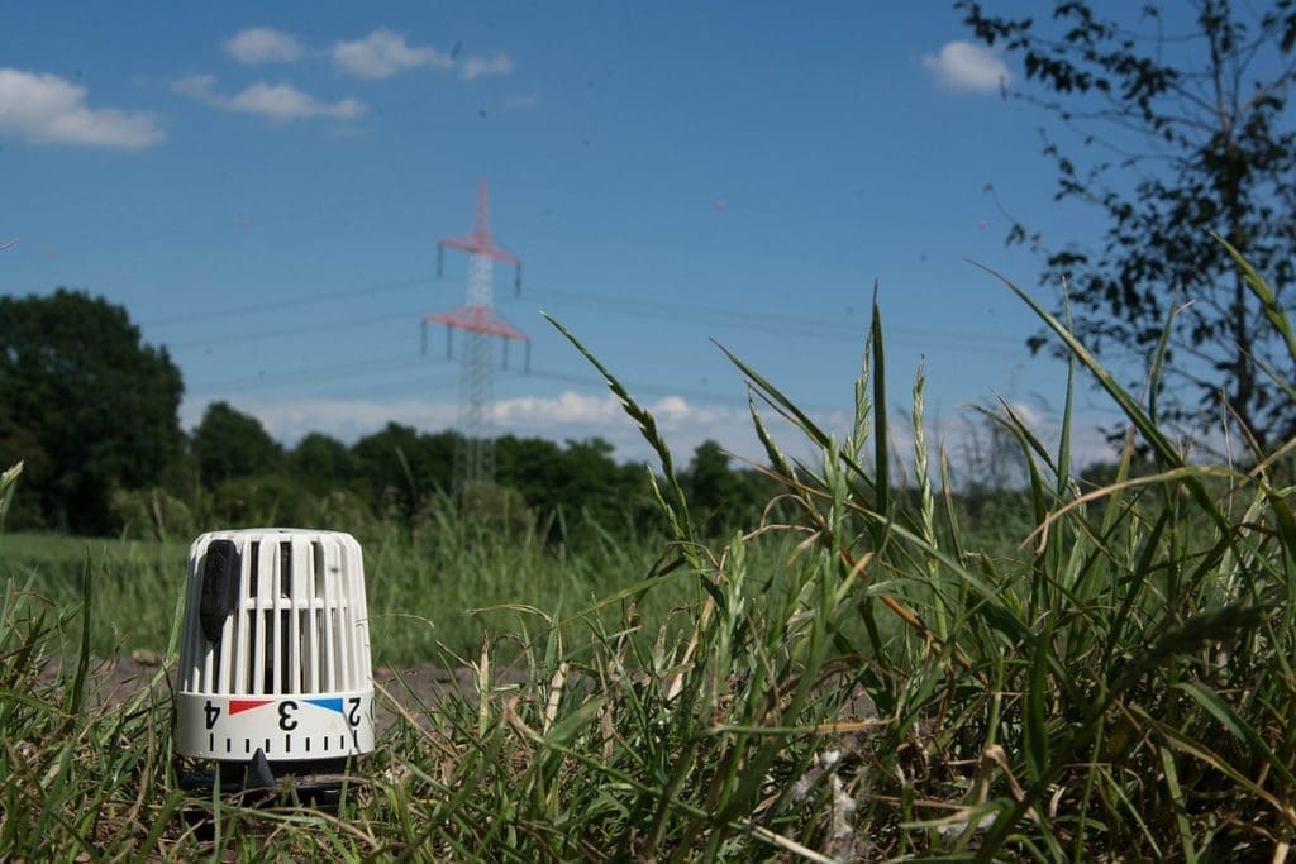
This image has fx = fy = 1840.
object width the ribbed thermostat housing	50 millimetres
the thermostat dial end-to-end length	51 millimetres
